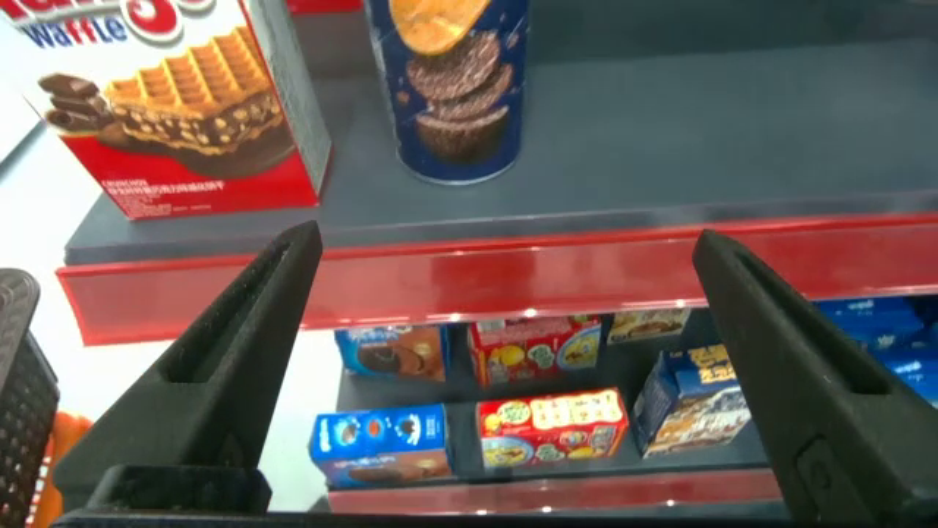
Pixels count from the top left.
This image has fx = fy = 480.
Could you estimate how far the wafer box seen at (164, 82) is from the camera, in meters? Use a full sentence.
From where the picture was taken, the wafer box seen at (164, 82) is about 0.186 m away.
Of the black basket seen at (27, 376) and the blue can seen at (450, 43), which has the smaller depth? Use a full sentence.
Between the black basket seen at (27, 376) and the blue can seen at (450, 43), the one that comes first in depth is the blue can.
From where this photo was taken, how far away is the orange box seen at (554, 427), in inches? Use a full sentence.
The camera sees the orange box seen at (554, 427) at a depth of 18.7 in.
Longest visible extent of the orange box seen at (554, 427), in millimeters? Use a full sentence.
A ruler laid along the orange box seen at (554, 427) would read about 143 mm.
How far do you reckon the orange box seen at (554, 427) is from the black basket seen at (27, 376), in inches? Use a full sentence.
As the crow flies, the orange box seen at (554, 427) to the black basket seen at (27, 376) is 16.1 in.
